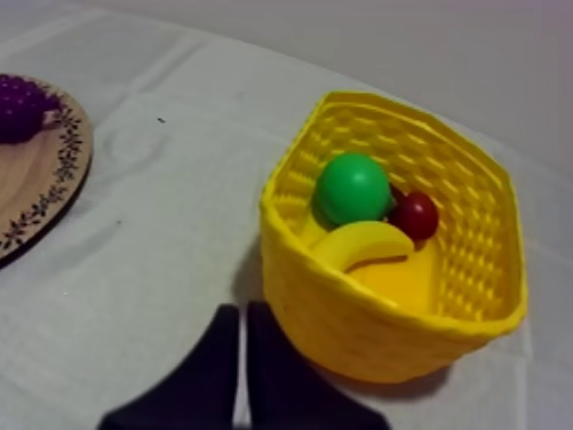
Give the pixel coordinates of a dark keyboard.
not visible
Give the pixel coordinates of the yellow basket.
column 402, row 333
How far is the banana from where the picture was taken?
roughly 34.6 cm
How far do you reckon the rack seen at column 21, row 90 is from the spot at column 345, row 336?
no rack visible
